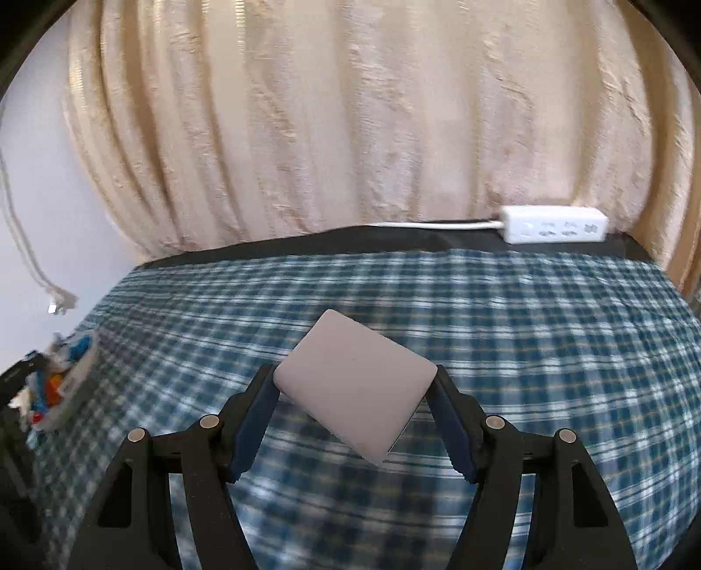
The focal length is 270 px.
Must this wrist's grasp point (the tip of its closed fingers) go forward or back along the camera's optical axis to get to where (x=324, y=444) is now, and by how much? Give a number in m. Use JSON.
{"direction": "forward", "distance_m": 0.032}

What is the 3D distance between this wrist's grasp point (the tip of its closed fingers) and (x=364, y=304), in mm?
145

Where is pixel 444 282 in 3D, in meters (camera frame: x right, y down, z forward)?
(0.098, -0.015, 0.271)

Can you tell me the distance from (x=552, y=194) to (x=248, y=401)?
0.417m

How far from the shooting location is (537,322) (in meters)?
0.197

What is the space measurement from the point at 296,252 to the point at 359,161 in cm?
16.2

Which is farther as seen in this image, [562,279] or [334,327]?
[562,279]

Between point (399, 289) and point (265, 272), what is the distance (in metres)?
0.196

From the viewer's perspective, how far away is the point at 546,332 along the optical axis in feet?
0.612

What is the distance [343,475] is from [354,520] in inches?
1.25

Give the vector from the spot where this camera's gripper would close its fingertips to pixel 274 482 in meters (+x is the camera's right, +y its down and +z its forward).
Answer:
(-0.051, 0.086, 0.013)

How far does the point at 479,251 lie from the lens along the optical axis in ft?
0.981

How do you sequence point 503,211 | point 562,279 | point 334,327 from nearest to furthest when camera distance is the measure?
point 334,327, point 562,279, point 503,211

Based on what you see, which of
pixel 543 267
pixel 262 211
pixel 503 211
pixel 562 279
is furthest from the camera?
pixel 262 211

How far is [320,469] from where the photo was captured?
147 mm

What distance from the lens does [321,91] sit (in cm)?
27.5

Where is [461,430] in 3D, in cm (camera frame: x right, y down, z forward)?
(3.5, 4.2, 7.3)

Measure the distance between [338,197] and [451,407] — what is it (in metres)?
0.367

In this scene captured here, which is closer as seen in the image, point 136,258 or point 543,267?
point 543,267

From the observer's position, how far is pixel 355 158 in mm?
336

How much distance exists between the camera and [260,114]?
12.43 inches

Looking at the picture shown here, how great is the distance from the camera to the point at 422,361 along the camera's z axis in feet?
0.352

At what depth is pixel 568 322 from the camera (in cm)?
18.5

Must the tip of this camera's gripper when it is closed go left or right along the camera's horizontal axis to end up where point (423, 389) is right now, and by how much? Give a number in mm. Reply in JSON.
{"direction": "right", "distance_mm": 28}

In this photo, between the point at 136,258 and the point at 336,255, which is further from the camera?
the point at 136,258

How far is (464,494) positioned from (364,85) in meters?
0.402

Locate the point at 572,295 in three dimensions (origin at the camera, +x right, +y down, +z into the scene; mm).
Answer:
(227, -1, 207)
